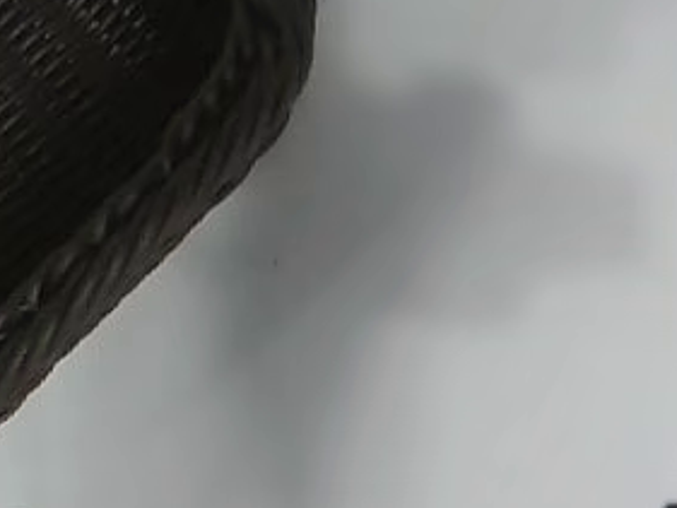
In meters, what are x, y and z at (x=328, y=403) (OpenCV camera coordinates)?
(-0.003, 0.039, 0.319)

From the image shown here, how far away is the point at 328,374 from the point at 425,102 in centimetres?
7.5

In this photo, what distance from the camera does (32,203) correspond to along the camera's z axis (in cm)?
34.9

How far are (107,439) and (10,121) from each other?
9.6 cm

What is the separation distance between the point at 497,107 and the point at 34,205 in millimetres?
133

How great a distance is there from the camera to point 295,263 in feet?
1.07

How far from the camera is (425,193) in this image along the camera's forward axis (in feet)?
1.05

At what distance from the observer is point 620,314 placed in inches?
11.82

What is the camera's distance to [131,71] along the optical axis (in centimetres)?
34.5

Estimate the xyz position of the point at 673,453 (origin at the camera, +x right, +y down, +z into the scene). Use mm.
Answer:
(79, 47, 292)

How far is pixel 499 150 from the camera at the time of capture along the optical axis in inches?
12.39

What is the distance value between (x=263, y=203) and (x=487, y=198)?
6.1cm

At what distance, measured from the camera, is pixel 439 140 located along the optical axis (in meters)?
0.32

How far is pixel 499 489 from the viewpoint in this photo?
0.993 ft

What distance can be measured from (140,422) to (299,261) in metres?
0.06

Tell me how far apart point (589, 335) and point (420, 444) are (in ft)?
0.16

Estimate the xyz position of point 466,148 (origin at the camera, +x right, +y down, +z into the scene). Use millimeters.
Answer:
(33, -27, 318)

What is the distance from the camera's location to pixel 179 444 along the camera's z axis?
329 millimetres
